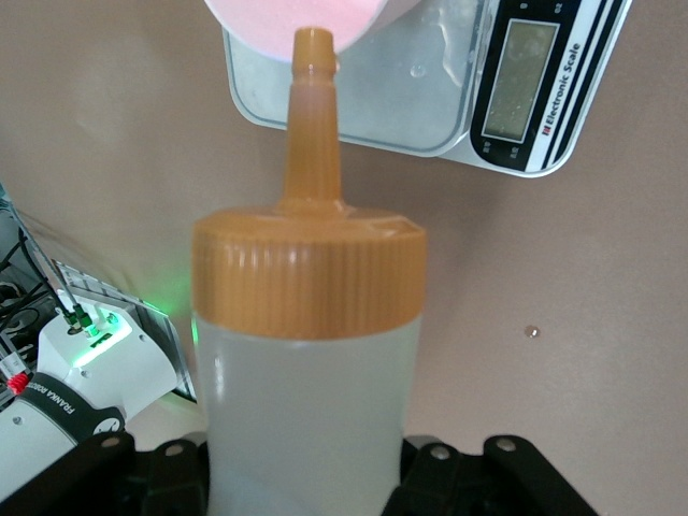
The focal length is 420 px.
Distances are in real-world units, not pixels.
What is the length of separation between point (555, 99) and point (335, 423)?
188 mm

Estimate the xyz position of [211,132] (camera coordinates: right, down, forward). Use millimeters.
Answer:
(-109, -102, 334)

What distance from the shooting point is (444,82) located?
20.0 centimetres

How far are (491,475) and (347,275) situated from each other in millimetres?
67

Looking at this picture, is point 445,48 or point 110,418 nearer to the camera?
point 445,48

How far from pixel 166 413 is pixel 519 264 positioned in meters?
0.68

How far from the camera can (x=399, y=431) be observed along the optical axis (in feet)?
0.36

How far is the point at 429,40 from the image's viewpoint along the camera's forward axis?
19.3 cm

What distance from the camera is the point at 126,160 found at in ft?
1.32

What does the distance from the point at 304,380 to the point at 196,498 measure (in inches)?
1.58

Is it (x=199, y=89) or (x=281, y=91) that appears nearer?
(x=281, y=91)

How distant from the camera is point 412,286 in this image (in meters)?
0.25

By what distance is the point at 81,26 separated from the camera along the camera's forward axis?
0.34 metres

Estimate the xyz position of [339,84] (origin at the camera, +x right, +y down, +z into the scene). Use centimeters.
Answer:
(-0.4, -9.5, 22.4)

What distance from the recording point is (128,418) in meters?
0.56

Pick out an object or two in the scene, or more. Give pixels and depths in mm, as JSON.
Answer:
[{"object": "pink cup", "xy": [312, 18], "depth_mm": 133}, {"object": "scale", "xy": [453, 87], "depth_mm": 200}, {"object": "sauce bottle", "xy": [310, 403], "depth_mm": 77}]

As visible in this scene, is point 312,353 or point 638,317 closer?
point 312,353

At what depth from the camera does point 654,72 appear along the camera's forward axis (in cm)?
19.1
